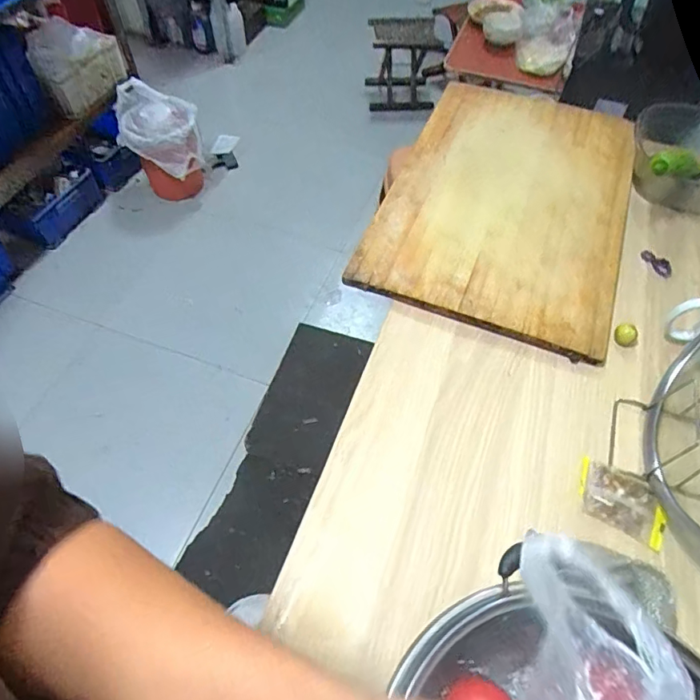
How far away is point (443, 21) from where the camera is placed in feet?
7.597

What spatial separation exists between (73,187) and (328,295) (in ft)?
3.221

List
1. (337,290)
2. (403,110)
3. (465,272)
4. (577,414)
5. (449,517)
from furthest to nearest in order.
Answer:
1. (403,110)
2. (337,290)
3. (465,272)
4. (577,414)
5. (449,517)

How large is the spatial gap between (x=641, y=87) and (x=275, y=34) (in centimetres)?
191.0

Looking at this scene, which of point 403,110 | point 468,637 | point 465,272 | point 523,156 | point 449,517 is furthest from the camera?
point 403,110

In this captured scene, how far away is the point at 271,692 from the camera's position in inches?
8.34

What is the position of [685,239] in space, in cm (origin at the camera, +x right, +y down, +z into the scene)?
(53.4, -17.6, 78.0)

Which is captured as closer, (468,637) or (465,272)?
(468,637)

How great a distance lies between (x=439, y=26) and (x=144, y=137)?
152.0 cm

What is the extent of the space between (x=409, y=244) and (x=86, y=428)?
1.136m

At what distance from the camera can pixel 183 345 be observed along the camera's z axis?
158.7cm

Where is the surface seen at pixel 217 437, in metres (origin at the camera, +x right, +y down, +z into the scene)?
(-0.373, 0.247, 1.358)

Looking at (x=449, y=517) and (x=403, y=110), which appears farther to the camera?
(x=403, y=110)

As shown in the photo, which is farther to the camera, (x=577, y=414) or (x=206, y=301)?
(x=206, y=301)

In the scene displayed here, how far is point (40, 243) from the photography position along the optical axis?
5.458 ft

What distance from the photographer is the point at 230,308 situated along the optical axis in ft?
5.376

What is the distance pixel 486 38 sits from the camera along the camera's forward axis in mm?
1793

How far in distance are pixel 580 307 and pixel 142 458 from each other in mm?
1170

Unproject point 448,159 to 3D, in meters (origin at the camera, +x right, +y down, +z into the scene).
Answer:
(0.174, -0.338, 0.863)

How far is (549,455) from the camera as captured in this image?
22.44 inches

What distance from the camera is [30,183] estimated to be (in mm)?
1486

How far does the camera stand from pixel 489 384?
631 mm

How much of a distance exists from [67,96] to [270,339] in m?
1.082
